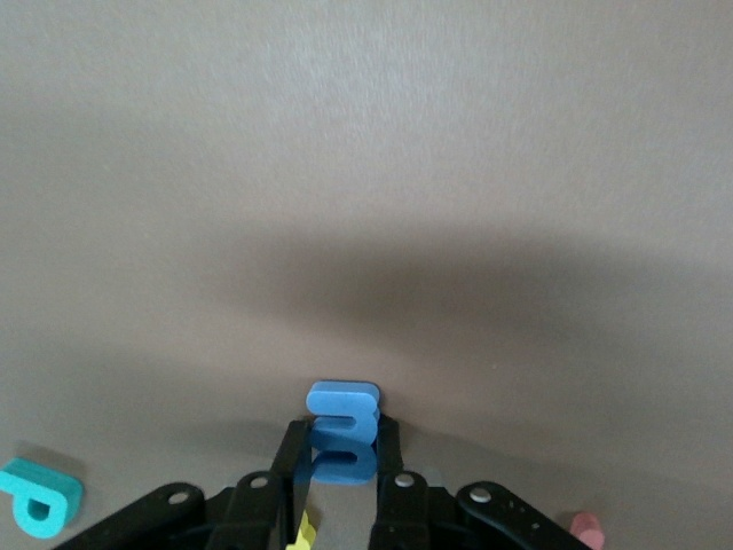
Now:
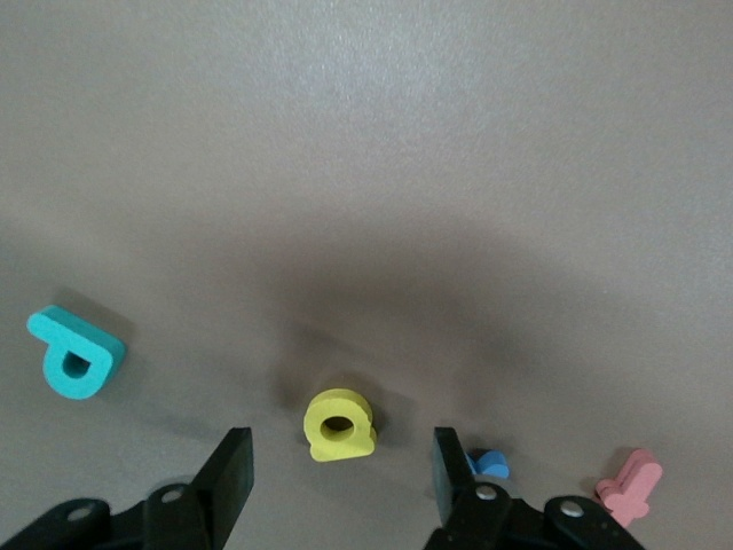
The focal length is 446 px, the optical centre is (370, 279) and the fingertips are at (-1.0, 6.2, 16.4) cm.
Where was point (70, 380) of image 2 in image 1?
[37, 523]
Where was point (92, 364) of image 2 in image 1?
[51, 507]
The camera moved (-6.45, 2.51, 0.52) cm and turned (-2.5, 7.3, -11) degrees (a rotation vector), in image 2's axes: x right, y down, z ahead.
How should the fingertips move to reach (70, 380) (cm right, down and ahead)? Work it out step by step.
In image 1: (37, 523)
Lens distortion: small
Without the rotation = (37, 523) rotated by (2.5, -7.3, 11) degrees = (-98, 446)
Shift in x = -98 - 70 = -168 px
Pixels from centre = -98 - 370 = -468 px
Depth = (focal length * move right - pixels from centre * move ahead) / shift = (446 * (-6.45) - (-468) * 0.52) / (-168) = (-2876.7 - (-243.36)) / (-168) = -2633.34 / (-168) = 15.7 cm
Right of the camera = (x - centre x) * depth / focal length = (70 - 370) * 15.7 / 446 = -10.6 cm
Down from the camera = (y - centre y) * depth / focal length = (380 - 279) * 15.7 / 446 = 3.6 cm
From the fingertips = (right, down, depth) - fingertips = (-10.6, 3.6, 15.7) - (-1.0, 6.2, 16.4) = (-9.6, -2.6, -0.7) cm
If I closed now, would that point be between the fingertips? no
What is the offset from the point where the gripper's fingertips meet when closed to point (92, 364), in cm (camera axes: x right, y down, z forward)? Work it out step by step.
In image 1: (51, 507)
Lens distortion: small
Without the rotation = (51, 507) rotated by (2.5, -7.3, 11) degrees = (-78, 431)
Shift in x = -78 - 92 = -170 px
Pixels from centre = -78 - 370 = -448 px
Depth = (focal length * move right - pixels from centre * move ahead) / shift = (446 * (-6.45) - (-448) * 0.52) / (-170) = (-2876.7 - (-232.96)) / (-170) = -2643.74 / (-170) = 15.6 cm
Right of the camera = (x - centre x) * depth / focal length = (92 - 370) * 15.6 / 446 = -9.7 cm
Down from the camera = (y - centre y) * depth / focal length = (364 - 279) * 15.6 / 446 = 3.0 cm
From the fingertips = (right, down, depth) - fingertips = (-9.7, 3.0, 15.6) - (-1.0, 6.2, 16.4) = (-8.7, -3.2, -0.8) cm
If I closed now, would that point be between the fingertips? no
